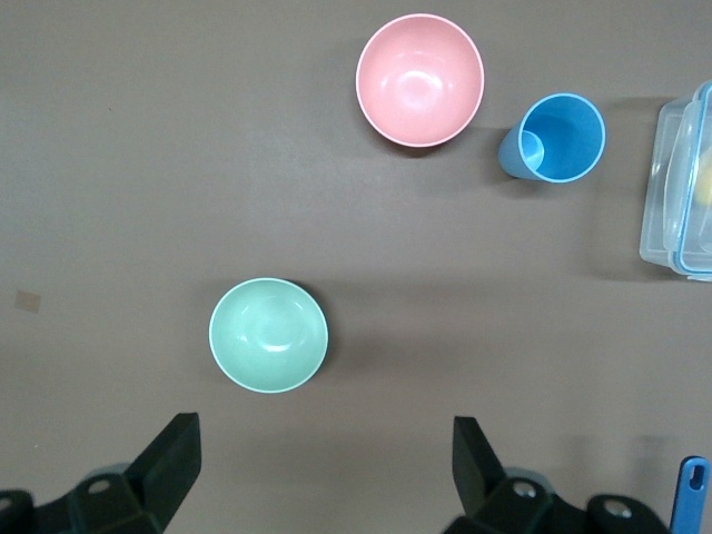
Q: Are the camera and pixel (408, 234) separated by more than 1 m? True or false?
A: False.
Q: Give the depth of pixel (128, 500) relative to the camera.
A: 0.103 m.
Q: does the pink bowl sit further than 0.9 m away from the lens
True or false?
A: False.
Q: Give the pixel coordinates of the blue cup.
A: (555, 139)
